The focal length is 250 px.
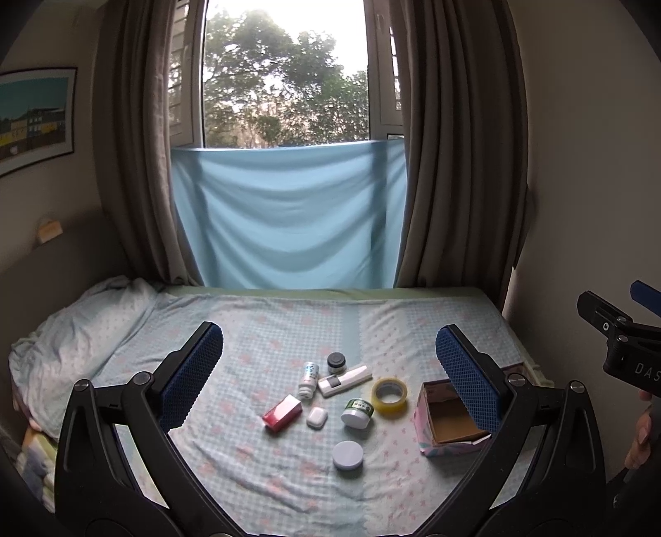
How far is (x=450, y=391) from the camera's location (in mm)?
534

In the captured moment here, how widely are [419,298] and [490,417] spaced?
3.260 feet

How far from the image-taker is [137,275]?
1.167 metres

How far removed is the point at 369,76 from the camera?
950 mm

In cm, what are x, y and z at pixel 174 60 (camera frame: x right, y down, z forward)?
(-85.6, -104.7, 88.6)

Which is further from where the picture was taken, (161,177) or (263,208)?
(263,208)

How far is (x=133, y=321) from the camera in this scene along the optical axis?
805 millimetres

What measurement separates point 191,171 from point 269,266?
26.04 inches

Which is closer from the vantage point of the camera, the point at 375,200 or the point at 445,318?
the point at 445,318

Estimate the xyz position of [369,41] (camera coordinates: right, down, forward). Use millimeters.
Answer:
(175, -970, 865)

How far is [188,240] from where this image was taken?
126.0 cm

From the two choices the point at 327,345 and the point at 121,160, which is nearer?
the point at 327,345

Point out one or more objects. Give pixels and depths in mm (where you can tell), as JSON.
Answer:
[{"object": "white round tin", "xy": [348, 454], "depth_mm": 428}, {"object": "yellow tape roll", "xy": [389, 394], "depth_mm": 612}, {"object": "dark-lidded jar", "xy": [337, 362], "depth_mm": 685}, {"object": "blue cloth", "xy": [288, 215], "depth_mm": 1218}, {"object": "white remote", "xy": [345, 380], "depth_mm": 654}, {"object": "crumpled pillow", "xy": [82, 326]}]

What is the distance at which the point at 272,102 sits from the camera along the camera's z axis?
1046 mm

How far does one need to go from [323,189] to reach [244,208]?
1.344ft

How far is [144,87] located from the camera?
71.0 cm

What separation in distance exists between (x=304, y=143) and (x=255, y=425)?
1.127 m

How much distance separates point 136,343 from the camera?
743 millimetres
